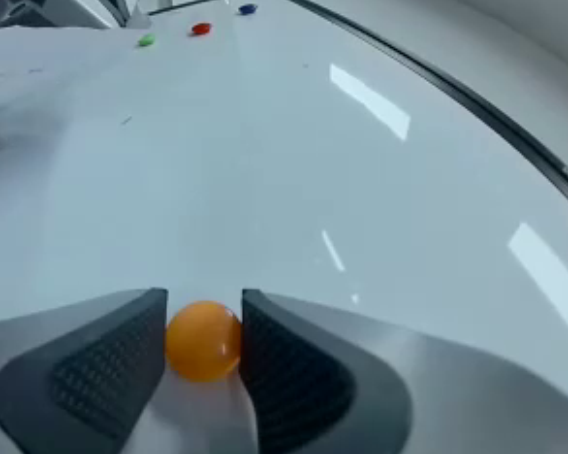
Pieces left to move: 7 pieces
What's the depth to the point at (216, 371)? A rough figure will do. Spell it out. -> twelve centimetres
Please compute the straight-line distance between the point at (225, 348) and the small orange magnet near (204, 340). A rough figure will do. Spell it out. -> one centimetre
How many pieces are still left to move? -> There are 7 pieces left to move.
what is distance of the point at (249, 369) to the camera
A rough figure will do. Spell it out. -> twelve centimetres
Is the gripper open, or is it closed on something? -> Closed on something
Which is the closer of the two, the small orange magnet near (204, 340) or the point at (297, 350)? -> the point at (297, 350)
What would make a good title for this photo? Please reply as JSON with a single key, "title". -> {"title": "Gripper Holding a Round Orange Object on a White Surface"}
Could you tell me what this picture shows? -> A gripper's two dark fingers are around a round orange object against a glossy white surface, with small green, red and blue objects farther off.
